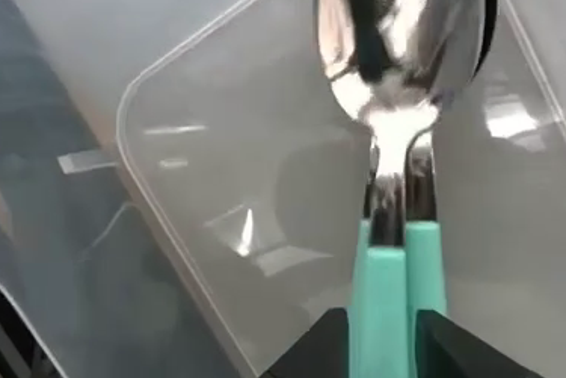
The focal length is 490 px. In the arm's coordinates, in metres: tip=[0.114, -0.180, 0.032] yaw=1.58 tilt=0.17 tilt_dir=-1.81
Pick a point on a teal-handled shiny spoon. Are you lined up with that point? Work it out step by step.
Teal-handled shiny spoon: pixel (390, 147)
Spot straight below the gripper: (383, 328)
Gap right in the picture ≈ 0.000 m
Gap up in the picture ≈ 0.039 m
Picture right, in the arm's axes = (cos(yaw), sin(yaw)) = (cos(1.58), sin(1.58)) = (-0.009, 1.000)
Picture up, in the arm's axes = (-sin(yaw), cos(yaw)) = (-1.000, -0.009)
Move = gap right × picture right + gap up × picture up = 0.000 × (-0.009, 1.000) + 0.039 × (-1.000, -0.009) = (-0.039, 0.000) m
Goal = tip + move = (0.114, -0.180) + (-0.039, 0.000) = (0.075, -0.180) m
Length of the move = √((-0.039)² + 0.000²) = 0.039 m
Lined up (within 0.02 m)? 0.039 ≥ 0.02, so no
